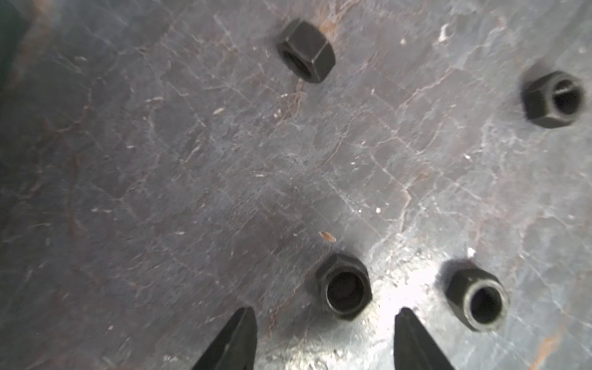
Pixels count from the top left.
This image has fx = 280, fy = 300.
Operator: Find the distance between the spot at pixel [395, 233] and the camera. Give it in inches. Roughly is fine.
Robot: 5 in
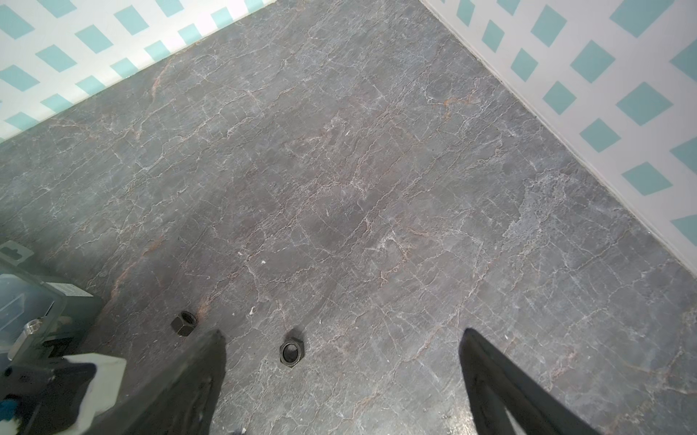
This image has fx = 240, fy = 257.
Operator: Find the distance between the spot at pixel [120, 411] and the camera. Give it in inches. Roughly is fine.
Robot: 2 in
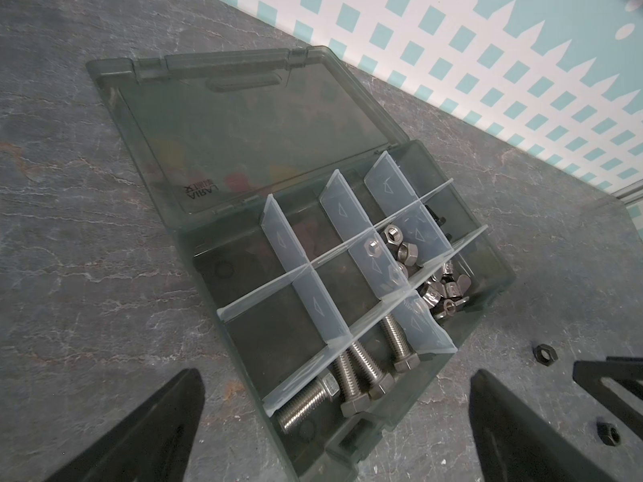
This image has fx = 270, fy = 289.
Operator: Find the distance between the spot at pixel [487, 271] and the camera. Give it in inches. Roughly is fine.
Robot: 13 in
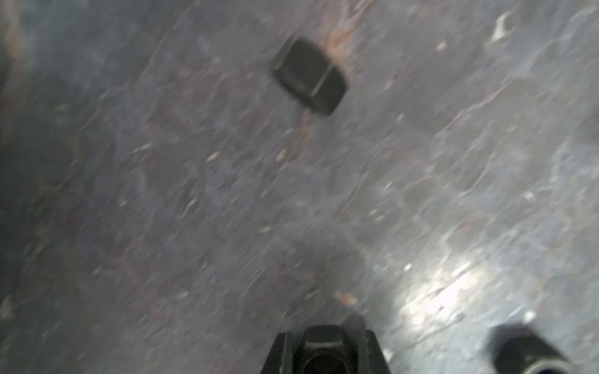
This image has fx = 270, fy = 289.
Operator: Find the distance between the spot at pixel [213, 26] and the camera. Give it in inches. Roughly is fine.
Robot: 4 in
